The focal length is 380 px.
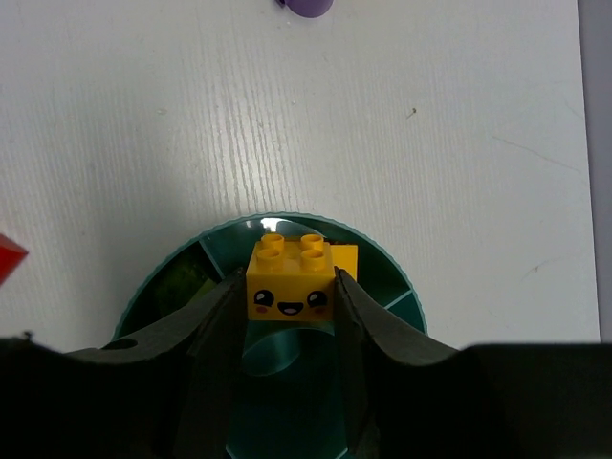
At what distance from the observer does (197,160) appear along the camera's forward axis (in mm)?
243

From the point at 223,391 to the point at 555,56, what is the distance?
1.200 ft

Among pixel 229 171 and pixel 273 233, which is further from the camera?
pixel 229 171

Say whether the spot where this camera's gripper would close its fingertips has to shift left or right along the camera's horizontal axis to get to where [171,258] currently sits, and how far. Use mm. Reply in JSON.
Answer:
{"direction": "left", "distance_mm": 50}

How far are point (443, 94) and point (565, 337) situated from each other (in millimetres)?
244

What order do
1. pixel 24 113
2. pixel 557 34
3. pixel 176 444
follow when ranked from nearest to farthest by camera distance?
pixel 176 444
pixel 24 113
pixel 557 34

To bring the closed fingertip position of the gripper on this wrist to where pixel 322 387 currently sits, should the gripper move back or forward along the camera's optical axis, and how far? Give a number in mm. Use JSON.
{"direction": "forward", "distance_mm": 32}

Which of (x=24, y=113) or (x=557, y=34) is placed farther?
(x=557, y=34)

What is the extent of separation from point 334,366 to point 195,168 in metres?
0.150

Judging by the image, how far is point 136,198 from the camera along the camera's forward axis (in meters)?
0.235

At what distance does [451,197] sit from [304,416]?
20.2 centimetres

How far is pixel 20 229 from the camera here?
0.219 meters

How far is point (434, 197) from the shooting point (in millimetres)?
291

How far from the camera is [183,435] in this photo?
0.075 metres

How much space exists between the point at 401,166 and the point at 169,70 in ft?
0.567

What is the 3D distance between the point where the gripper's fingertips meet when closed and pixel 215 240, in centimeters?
3.8

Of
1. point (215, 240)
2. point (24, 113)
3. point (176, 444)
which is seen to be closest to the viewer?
point (176, 444)

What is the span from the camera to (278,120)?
0.255 metres

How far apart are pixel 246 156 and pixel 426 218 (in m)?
0.144

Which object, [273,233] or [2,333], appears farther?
[2,333]

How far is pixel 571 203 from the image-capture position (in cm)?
32.7

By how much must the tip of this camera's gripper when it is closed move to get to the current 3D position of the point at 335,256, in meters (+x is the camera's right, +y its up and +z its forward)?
(0.020, 0.007, 0.025)

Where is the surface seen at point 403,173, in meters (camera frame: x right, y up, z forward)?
(0.073, 0.046, 0.282)

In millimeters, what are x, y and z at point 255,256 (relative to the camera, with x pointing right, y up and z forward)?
(-19, -8, 145)

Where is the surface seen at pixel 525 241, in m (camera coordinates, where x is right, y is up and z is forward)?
(0.187, -0.005, 0.316)

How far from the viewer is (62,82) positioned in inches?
8.67

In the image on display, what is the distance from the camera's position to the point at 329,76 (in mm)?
263
